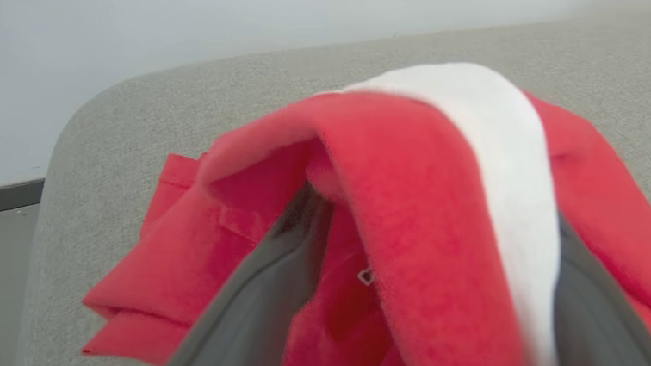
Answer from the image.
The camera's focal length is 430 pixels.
Compared with the point at (125, 199), is the point at (158, 63) farther from the camera? Yes
whats closer to the camera the point at (417, 39) or the point at (2, 354) The point at (417, 39)
Could you estimate how far the point at (260, 31) is from the camera? A rough figure will do. 67 centimeters
